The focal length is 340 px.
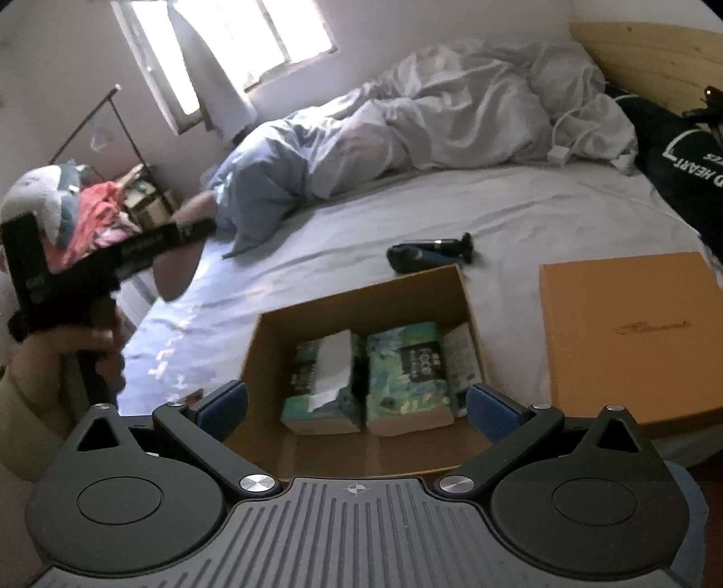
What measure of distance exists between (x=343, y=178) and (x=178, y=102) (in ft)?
3.59

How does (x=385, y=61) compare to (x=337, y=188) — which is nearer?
(x=337, y=188)

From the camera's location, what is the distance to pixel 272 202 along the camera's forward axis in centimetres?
98.2

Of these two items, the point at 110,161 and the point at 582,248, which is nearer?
the point at 582,248

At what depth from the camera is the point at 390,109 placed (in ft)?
3.12

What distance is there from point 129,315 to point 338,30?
145.5 centimetres

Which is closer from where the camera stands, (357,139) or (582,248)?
(582,248)

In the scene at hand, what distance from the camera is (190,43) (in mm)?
988

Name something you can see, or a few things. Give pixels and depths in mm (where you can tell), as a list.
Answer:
- cardboard box (466, 290)
- flat orange box (632, 335): 292 mm
- cream sleeve (27, 407)

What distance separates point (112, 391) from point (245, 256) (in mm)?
806

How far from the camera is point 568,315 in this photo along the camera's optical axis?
13.81 inches

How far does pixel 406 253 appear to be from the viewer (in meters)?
0.58

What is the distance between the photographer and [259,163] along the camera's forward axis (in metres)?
0.88

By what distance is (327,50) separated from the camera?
114.5cm

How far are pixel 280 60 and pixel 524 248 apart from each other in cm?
137.8

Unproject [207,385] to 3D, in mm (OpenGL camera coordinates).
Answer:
(-280, -151, -574)

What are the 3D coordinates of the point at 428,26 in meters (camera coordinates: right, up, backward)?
(0.282, 1.122, -1.006)

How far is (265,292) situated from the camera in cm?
75.2
